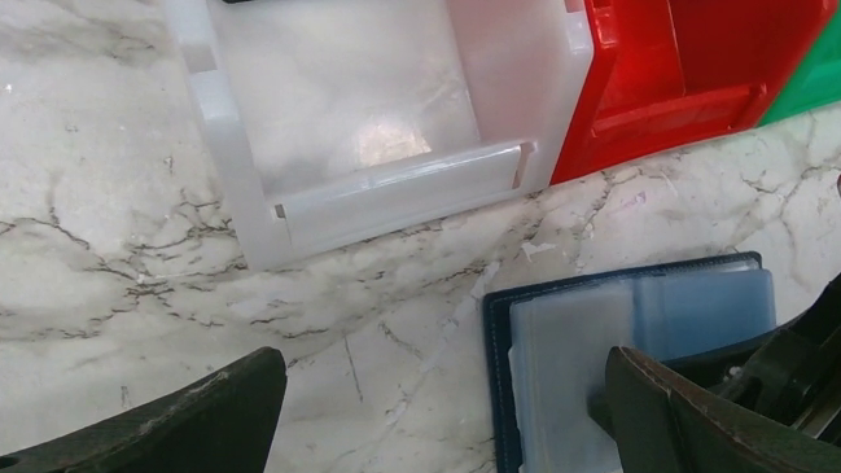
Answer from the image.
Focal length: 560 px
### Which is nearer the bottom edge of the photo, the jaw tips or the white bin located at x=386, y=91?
The jaw tips

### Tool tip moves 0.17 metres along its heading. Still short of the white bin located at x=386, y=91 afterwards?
No

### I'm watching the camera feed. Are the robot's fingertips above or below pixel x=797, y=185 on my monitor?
Below

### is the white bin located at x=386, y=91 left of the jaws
Yes

